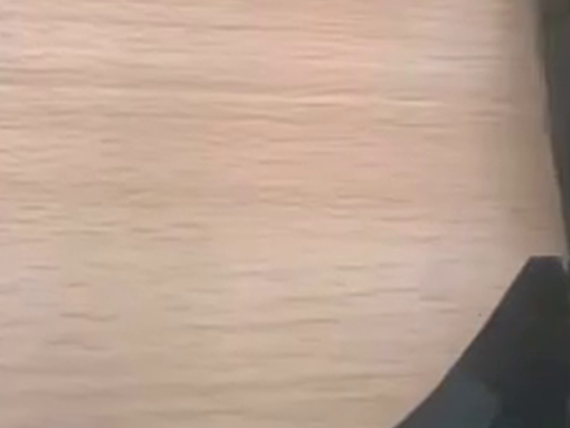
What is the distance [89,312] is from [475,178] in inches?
2.30

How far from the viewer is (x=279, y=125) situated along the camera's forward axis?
13.2cm

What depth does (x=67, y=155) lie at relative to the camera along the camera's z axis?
0.13m

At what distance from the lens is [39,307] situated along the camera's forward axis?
0.12m

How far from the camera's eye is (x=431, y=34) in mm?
136

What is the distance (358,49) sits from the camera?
0.14m

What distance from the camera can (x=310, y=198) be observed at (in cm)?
12.7

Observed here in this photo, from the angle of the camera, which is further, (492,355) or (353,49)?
(353,49)

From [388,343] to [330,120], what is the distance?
0.121 feet

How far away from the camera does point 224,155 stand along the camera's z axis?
0.430ft

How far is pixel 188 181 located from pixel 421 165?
0.115ft

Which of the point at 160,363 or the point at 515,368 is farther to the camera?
the point at 160,363

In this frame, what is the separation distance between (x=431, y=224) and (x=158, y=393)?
0.04 m

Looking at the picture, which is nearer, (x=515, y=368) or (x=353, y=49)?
(x=515, y=368)

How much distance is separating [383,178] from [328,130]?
0.040 ft

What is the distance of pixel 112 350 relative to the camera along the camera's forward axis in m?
0.12

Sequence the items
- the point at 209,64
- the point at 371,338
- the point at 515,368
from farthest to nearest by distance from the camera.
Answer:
the point at 209,64 > the point at 371,338 > the point at 515,368

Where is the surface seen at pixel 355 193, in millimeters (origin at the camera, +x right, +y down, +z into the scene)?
(11, -3, 126)

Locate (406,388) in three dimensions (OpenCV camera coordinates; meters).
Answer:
(0.017, 0.024, 0.114)

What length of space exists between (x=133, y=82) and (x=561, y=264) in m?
0.07

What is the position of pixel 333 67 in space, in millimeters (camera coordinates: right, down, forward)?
(8, -24, 135)

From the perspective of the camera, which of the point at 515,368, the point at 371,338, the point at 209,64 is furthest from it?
the point at 209,64

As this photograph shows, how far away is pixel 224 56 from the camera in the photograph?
0.14 metres
